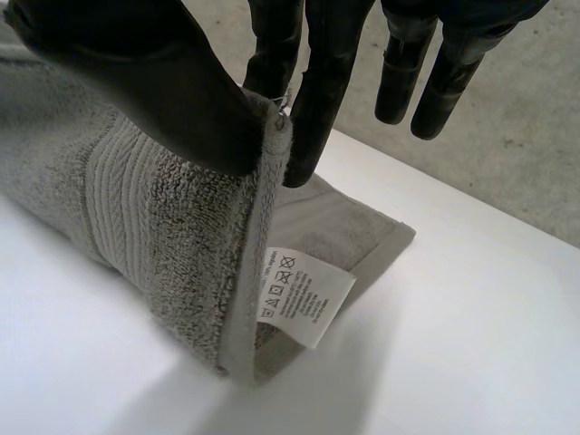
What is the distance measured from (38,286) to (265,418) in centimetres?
18.4

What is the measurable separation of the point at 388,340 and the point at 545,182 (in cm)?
45.8

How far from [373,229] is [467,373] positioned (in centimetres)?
18.0

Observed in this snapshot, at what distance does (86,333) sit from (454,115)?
61.9cm

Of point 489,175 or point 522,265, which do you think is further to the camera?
point 489,175

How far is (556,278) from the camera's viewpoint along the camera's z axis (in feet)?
1.575

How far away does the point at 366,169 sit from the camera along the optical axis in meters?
0.591

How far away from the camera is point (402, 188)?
22.41 inches

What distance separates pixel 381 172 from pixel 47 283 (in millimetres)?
489

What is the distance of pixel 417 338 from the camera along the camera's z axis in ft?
1.078

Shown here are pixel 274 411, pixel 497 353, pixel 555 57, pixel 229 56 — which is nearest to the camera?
pixel 274 411

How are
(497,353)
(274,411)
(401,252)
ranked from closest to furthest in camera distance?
1. (274,411)
2. (497,353)
3. (401,252)

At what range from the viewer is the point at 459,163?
0.634m

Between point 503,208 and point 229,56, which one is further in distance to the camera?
point 229,56

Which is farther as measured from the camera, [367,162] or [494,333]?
[367,162]

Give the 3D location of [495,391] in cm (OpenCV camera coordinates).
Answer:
(18.0, 15.3, 30.5)

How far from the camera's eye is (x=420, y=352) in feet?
1.037

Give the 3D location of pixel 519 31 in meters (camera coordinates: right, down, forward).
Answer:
(0.354, -0.279, 0.538)

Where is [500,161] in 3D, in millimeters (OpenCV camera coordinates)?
(363, -90, 602)

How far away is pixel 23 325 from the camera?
231 millimetres

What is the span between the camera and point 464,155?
625 mm

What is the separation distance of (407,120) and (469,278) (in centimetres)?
33.8

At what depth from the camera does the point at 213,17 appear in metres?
0.769
